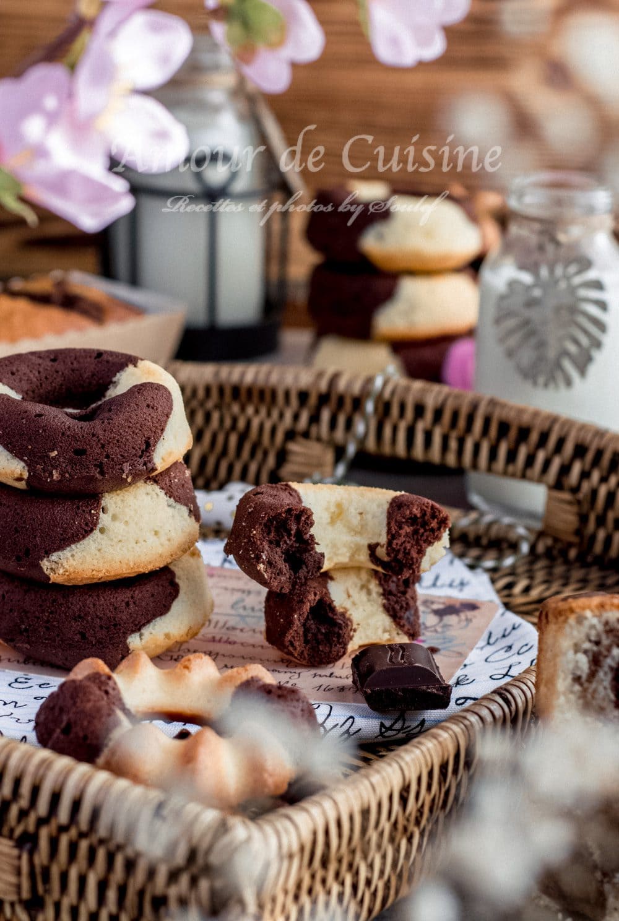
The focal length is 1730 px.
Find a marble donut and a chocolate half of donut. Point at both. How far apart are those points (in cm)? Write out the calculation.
Marble donut: pixel (334, 532), depth ≈ 53.8 cm
Chocolate half of donut: pixel (334, 622), depth ≈ 54.7 cm
Offset across the image ≈ 2.9 cm
Depth offset = 54.7 − 53.8 = 0.9 cm
Straight-line distance = √(offset across the image² + depth offset²) = √(2.9² + 0.9²) = 3.0 cm
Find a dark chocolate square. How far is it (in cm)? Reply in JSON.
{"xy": [400, 678], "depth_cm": 50.3}
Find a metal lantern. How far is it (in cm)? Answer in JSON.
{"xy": [213, 215], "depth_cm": 86.2}
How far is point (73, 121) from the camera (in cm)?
39.2
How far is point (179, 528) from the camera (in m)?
0.535
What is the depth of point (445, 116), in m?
1.020
